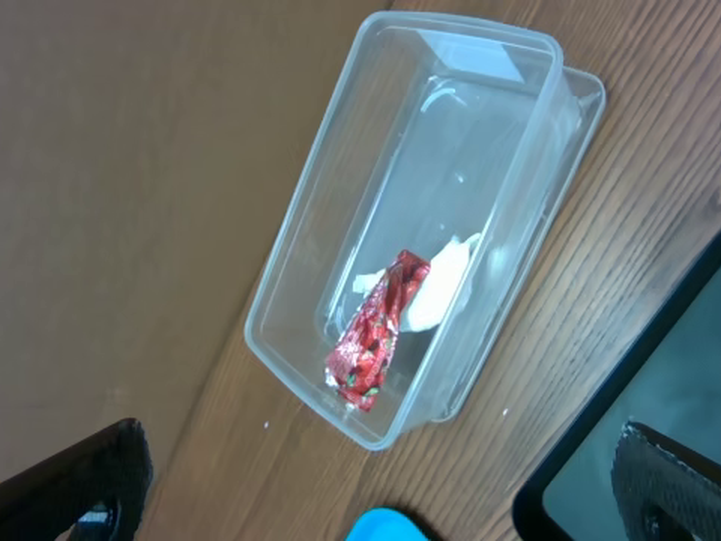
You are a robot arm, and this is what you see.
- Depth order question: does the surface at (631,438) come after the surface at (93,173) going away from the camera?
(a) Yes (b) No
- b
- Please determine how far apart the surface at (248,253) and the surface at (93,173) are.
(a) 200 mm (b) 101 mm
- a
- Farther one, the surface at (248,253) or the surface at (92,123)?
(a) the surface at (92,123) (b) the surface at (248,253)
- b
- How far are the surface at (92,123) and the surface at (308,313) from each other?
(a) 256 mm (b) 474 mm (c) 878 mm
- a
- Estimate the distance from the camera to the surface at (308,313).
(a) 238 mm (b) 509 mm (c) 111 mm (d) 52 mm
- b
